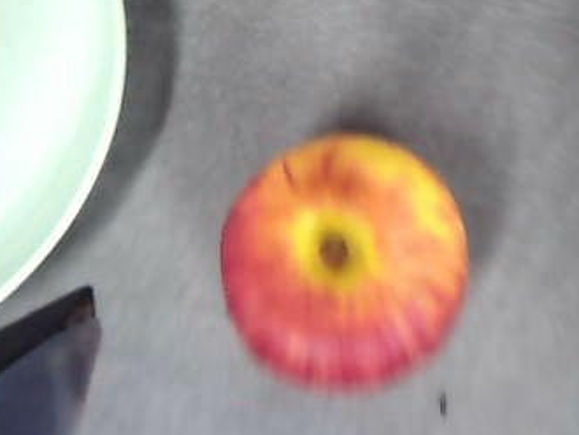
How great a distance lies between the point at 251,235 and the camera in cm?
21.1

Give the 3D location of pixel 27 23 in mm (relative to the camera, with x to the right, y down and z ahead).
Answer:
(-89, -66, 273)

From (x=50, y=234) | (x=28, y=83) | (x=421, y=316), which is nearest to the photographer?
(x=421, y=316)

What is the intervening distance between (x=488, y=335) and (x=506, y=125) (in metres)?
0.07

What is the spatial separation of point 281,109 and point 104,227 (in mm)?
71

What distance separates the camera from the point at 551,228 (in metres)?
0.26

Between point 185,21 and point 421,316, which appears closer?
point 421,316

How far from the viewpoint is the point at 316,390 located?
266 millimetres

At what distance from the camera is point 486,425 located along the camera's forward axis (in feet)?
0.86

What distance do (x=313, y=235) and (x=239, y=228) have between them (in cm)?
2.0

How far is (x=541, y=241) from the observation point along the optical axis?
0.863 feet

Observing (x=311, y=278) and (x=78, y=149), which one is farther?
(x=78, y=149)

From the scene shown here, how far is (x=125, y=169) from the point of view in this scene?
274mm

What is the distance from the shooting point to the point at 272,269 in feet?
0.69

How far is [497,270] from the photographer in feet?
0.86

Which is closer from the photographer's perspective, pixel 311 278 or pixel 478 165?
pixel 311 278

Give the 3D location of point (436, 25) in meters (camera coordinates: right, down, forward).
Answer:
(0.051, -0.067, 0.269)

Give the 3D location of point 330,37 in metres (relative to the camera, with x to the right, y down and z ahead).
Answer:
(0.014, -0.063, 0.272)

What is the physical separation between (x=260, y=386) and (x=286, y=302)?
69mm

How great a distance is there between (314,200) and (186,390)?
0.307 feet

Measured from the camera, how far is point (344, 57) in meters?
0.27

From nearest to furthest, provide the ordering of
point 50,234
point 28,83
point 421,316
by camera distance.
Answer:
point 421,316
point 50,234
point 28,83

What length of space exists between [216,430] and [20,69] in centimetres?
13.7
